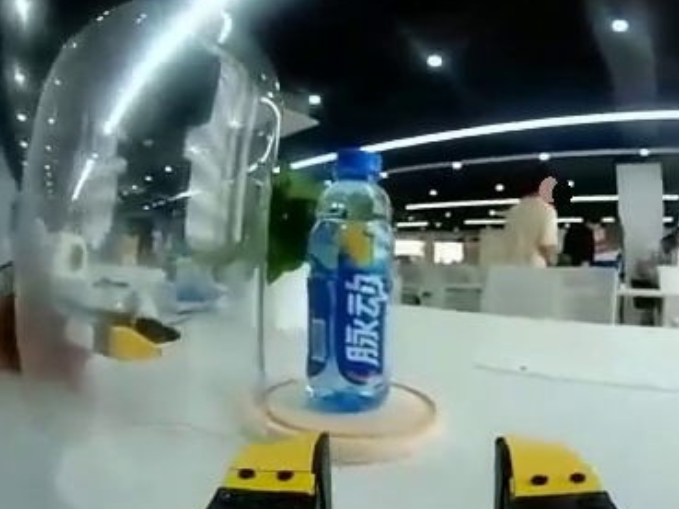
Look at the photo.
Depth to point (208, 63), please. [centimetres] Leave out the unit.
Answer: 17.1
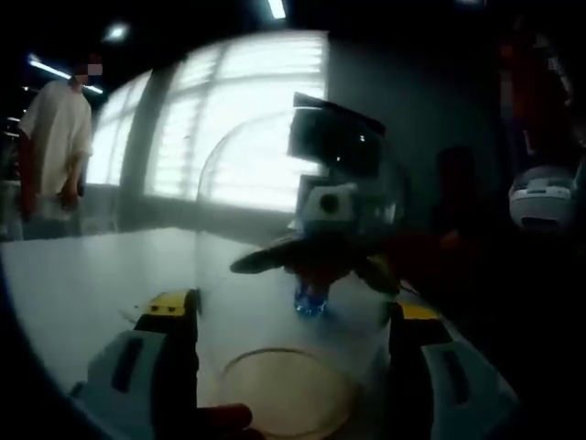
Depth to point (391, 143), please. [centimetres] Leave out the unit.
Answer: 114.4
